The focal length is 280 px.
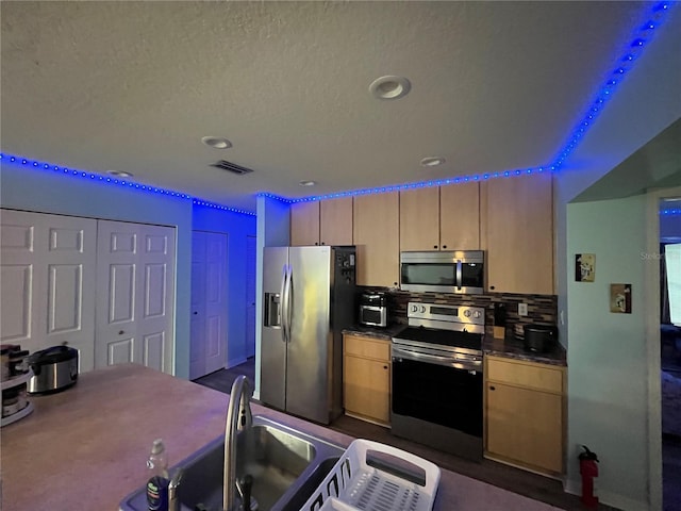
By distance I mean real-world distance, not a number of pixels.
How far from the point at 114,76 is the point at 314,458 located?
5.79 ft

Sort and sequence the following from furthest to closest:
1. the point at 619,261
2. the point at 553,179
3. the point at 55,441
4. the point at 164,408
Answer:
the point at 553,179 > the point at 619,261 > the point at 164,408 > the point at 55,441

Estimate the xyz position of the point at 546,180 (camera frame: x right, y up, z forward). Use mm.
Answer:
(1753, 639, 2367)

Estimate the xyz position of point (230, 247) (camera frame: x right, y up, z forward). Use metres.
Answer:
(-1.71, 0.12, 4.32)

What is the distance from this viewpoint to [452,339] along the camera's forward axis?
2549 mm

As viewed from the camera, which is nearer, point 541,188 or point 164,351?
point 541,188

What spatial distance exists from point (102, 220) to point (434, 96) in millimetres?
3157

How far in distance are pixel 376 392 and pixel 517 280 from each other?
169cm

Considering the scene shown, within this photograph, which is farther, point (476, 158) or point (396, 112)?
point (476, 158)

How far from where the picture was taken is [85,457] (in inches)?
39.2

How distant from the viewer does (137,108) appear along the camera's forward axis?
1433mm

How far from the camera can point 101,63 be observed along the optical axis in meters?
1.11

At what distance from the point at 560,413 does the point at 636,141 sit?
1895mm

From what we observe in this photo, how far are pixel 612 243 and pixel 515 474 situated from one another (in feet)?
5.99

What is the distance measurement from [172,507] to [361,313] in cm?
246

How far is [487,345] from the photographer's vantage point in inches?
92.0

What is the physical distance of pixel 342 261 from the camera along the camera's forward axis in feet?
9.77

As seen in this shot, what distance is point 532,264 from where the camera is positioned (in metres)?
2.39

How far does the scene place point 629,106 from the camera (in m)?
1.12

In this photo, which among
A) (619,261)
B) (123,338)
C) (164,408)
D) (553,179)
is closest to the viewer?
(164,408)

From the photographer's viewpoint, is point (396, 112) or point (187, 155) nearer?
point (396, 112)

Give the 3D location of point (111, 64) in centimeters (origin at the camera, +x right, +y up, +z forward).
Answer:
(-92, 77, 112)

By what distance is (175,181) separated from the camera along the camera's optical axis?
2.77 m
